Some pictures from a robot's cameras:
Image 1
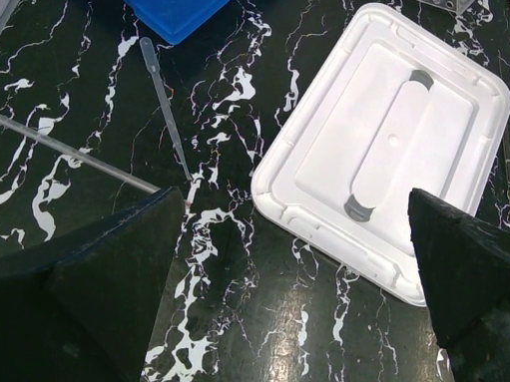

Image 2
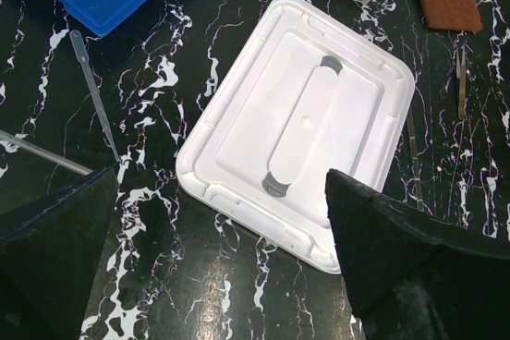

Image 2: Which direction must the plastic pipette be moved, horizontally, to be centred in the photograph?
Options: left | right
right
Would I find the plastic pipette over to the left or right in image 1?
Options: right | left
left
